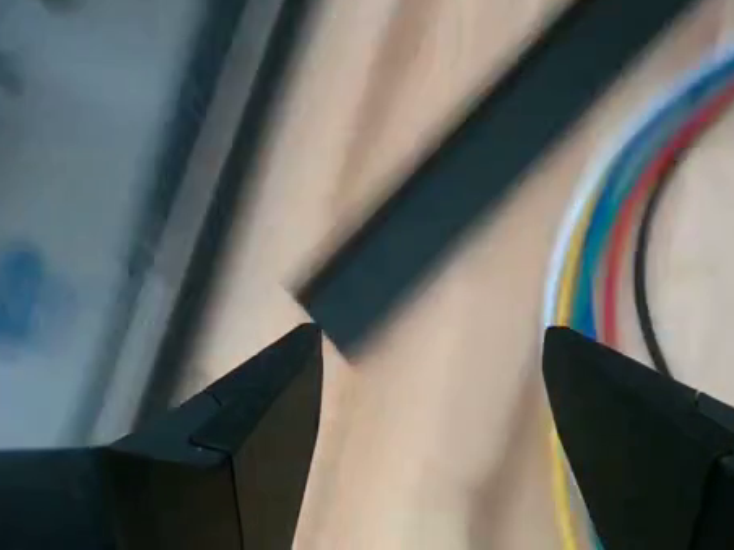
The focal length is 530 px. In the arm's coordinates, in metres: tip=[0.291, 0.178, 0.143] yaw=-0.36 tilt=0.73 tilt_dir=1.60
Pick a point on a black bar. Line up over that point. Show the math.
Black bar: at (624, 8)
Spot straight below the gripper: (517, 397)
Offset right in the image ~ 0.070 m
Offset up in the image ~ 0.189 m
Image right, in the arm's axes = (cos(yaw), sin(yaw)) = (cos(-0.36), sin(-0.36)) = (0.936, -0.352)
Image up, in the arm's axes = (-sin(yaw), cos(yaw)) = (0.352, 0.936)
Move = offset right * image right + offset up * image up = 0.070 * (0.936, -0.352) + 0.189 * (0.352, 0.936) = (0.132, 0.152) m
Goal = tip + move = (0.291, 0.178) + (0.132, 0.152) = (0.423, 0.330) m
Length of the move = sqrt(0.132**2 + 0.152**2) = 0.201 m
Lined up to begin with (within 0.02 m)? 0.201 >= 0.02, so no
